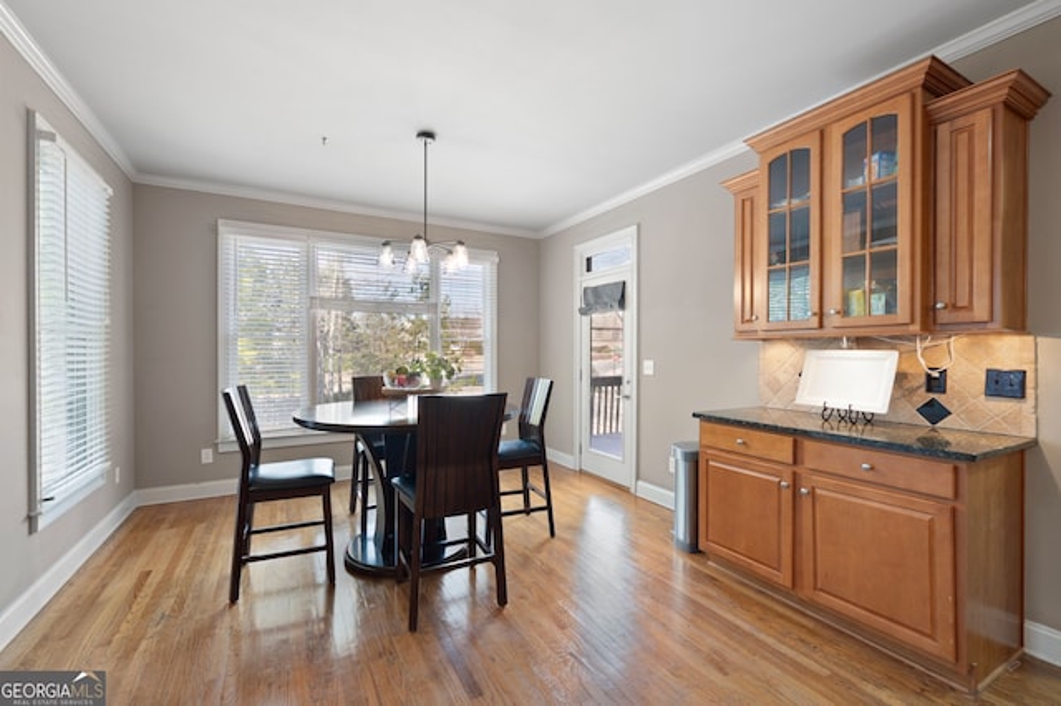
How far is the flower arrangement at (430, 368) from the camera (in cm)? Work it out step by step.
Edge pixels: (408, 359), (460, 373)
True span: about 35.8 cm
Span in the image = sqrt((460 - 408)^2 + (373 - 359)^2) = 54 px
Focal length: about 500 px
Distance = focal length * true span / span in the image = 500 * 35.8 / 54 = 331.5 cm
